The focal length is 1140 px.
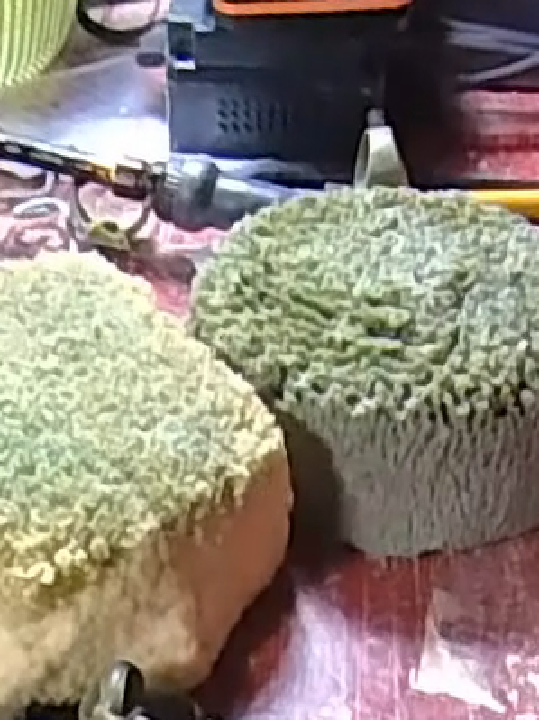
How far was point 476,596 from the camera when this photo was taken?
0.26 meters

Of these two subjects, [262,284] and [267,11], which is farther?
[267,11]

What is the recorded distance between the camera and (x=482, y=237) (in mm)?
302

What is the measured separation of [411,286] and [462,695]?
9.8 centimetres

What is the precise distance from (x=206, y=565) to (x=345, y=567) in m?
0.04

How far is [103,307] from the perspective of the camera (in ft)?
0.90

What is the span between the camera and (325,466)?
0.848ft

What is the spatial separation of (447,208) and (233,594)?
5.11 inches

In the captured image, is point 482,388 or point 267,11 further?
point 267,11

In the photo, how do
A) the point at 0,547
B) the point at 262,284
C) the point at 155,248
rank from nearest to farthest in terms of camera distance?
1. the point at 0,547
2. the point at 262,284
3. the point at 155,248

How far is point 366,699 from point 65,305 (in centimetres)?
11.6

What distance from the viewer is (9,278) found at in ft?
0.94

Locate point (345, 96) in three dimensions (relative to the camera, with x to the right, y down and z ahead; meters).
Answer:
(0.027, -0.094, 0.409)

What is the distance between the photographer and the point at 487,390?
25.2 cm

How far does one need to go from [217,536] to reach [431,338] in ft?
0.23

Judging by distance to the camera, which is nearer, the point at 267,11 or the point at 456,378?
the point at 456,378

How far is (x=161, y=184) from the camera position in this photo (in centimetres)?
35.8

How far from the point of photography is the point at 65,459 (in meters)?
0.23

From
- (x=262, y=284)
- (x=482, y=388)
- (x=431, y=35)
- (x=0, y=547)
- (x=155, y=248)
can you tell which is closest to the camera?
(x=0, y=547)

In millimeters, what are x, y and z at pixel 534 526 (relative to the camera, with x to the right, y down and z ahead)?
(64, 40, 274)

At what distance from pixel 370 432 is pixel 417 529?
28 millimetres

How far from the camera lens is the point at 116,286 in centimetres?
28.4

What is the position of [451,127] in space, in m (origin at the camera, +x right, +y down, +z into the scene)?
(0.069, -0.089, 0.437)
